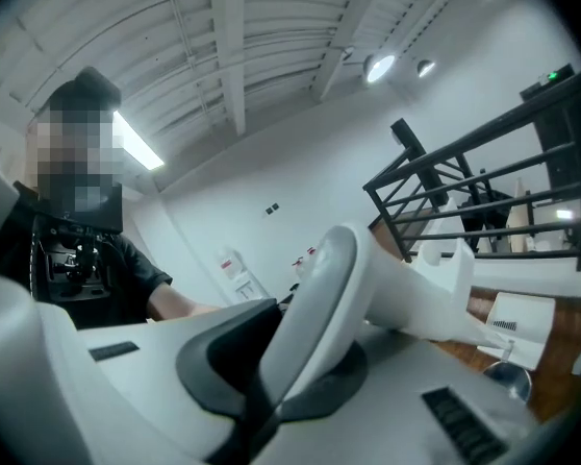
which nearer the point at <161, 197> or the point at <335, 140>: the point at <161, 197>
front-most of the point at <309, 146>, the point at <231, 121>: the point at <231, 121>
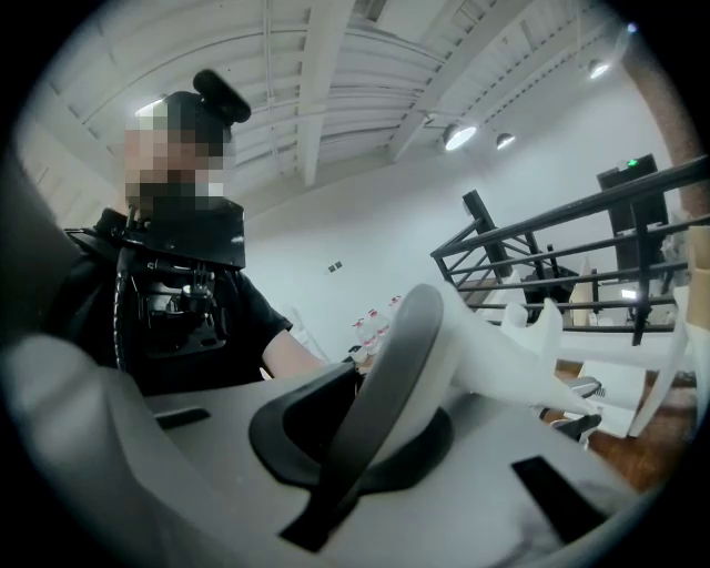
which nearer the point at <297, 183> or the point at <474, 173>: the point at <297, 183>
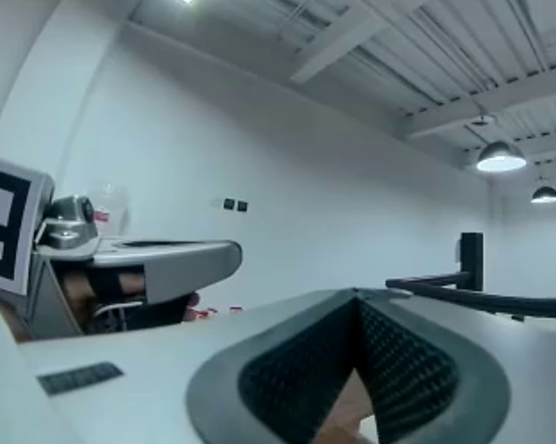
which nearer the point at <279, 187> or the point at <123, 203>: the point at <123, 203>
